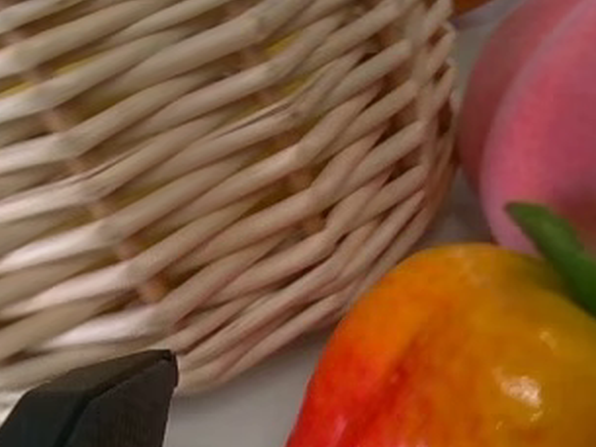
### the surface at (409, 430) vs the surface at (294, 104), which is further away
the surface at (294, 104)

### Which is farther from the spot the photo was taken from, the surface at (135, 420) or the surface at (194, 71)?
the surface at (194, 71)

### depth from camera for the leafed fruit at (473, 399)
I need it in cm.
12.2 cm

